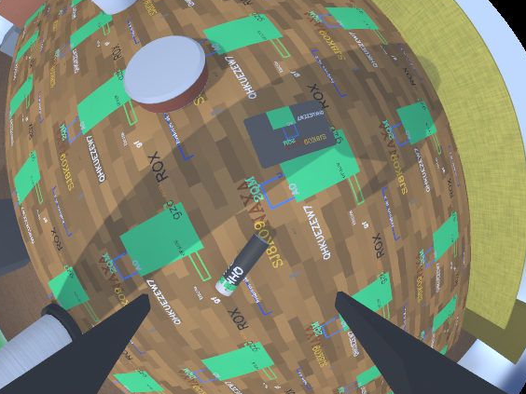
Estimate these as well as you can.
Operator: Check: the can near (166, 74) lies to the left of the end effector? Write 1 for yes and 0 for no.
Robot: 1
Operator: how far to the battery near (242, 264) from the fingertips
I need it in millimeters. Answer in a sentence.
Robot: The distance separating the battery near (242, 264) from the fingertips is 80 millimeters.
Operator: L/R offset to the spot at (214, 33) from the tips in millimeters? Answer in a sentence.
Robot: The left-right offset of the spot at (214, 33) with respect to the end effector is 33 millimeters to the left.
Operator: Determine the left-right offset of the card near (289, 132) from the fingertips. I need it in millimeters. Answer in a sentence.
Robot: Seen from the wrist camera, the card near (289, 132) is offset from the fingertips by 47 millimeters to the right.
